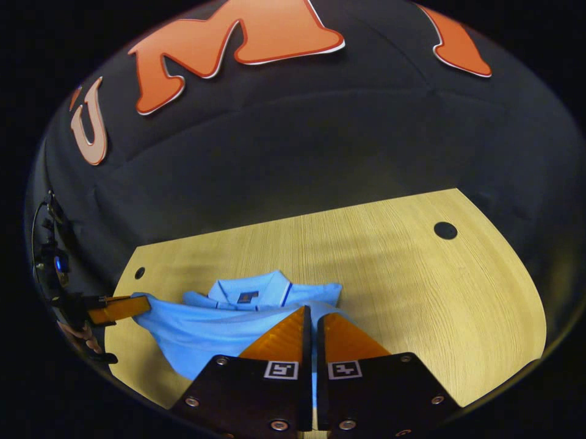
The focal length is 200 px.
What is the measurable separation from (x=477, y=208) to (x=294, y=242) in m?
0.43

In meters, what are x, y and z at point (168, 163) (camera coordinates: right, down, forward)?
(-0.246, -0.126, 0.314)

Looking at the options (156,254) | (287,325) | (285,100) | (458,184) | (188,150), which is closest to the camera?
(287,325)

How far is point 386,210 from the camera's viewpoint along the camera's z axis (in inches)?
15.23

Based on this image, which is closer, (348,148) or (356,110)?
(356,110)

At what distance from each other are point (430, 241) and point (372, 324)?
0.20 m

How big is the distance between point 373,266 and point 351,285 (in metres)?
0.05

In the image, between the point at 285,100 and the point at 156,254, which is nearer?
the point at 285,100

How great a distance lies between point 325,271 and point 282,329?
0.22 meters

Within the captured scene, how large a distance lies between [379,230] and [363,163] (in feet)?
0.49

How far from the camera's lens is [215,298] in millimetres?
305

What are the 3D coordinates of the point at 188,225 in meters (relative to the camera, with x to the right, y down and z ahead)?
(-0.274, 0.015, 0.459)

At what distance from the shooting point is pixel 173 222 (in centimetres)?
45.0

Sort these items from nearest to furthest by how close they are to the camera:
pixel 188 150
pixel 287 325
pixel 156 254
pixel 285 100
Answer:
pixel 287 325 → pixel 285 100 → pixel 188 150 → pixel 156 254

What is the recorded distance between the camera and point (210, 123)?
26.1cm

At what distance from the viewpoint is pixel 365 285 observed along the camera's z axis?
267 mm

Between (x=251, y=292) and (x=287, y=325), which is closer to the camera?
(x=287, y=325)

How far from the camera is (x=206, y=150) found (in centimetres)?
30.1

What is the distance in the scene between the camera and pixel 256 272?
0.35 meters

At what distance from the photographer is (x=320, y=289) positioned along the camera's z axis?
28.2cm

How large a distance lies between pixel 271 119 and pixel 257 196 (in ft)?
0.59

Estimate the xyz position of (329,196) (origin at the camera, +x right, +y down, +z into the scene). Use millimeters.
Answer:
(75, -55, 397)

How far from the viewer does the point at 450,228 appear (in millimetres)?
291
